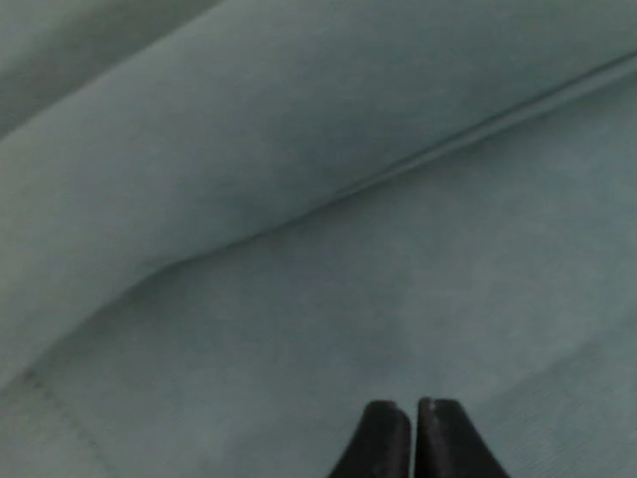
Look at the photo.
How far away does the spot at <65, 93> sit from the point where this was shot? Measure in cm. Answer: 13.1 cm.
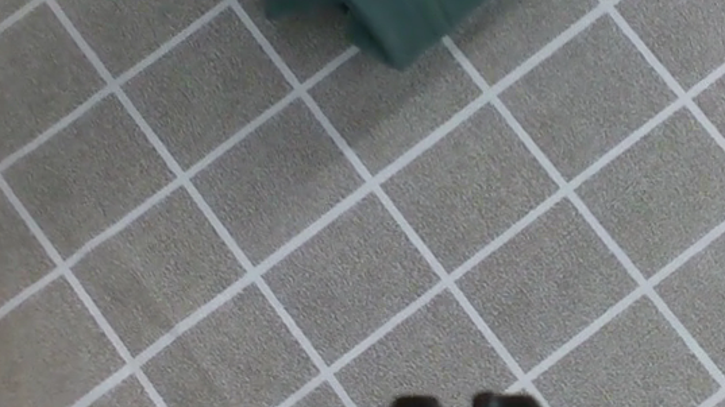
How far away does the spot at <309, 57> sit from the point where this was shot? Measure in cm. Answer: 40.0 cm.
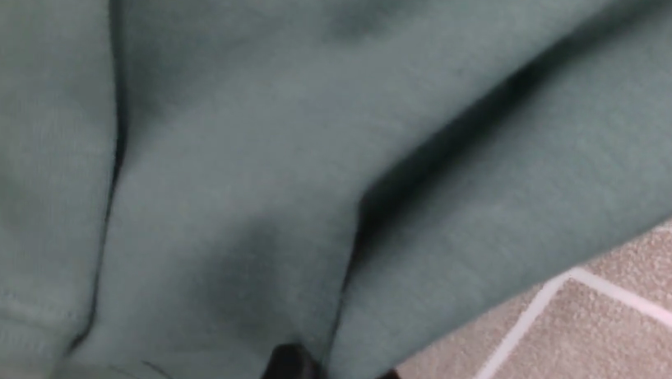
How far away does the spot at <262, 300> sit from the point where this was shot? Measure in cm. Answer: 14.1 cm.
